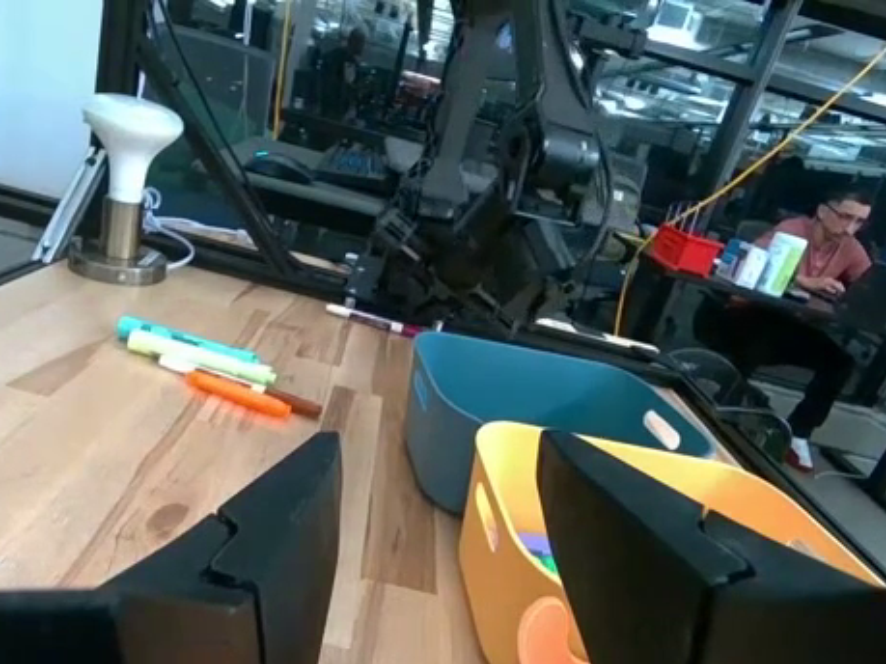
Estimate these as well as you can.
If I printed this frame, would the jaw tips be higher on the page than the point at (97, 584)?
yes
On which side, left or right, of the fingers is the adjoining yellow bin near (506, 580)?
right
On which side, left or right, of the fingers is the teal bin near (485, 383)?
right
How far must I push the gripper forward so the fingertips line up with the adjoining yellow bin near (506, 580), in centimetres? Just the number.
13.3
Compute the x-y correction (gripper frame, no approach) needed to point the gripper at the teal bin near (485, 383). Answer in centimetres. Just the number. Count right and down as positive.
(7.4, 14.9)
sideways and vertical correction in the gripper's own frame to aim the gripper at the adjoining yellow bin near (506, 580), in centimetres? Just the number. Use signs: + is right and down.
(4.7, 14.1)
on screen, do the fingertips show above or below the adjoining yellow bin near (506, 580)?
above
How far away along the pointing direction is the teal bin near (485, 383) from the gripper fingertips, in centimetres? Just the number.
37.3
